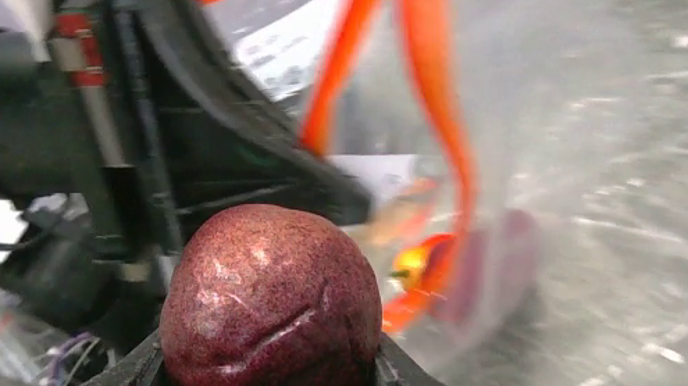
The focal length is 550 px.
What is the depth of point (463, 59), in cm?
50.9
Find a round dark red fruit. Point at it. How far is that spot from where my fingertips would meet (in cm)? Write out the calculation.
Where the fingertips would meet: at (290, 334), depth ≈ 14.9 cm
Round dark red fruit: at (271, 320), depth ≈ 10.5 cm
Ahead = object depth - fingertip depth = 10.5 - 14.9 = -4.4 cm
Right of the fingertips ≈ -0.3 cm
Down from the fingertips ≈ -0.8 cm
Straight-line distance = sqrt(ahead^2 + right^2 + down^2) = sqrt((-4.4)^2 + (-0.3)^2 + (-0.8)^2) = 4.5 cm
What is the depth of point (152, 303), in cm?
48.9
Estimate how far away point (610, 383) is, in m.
0.326
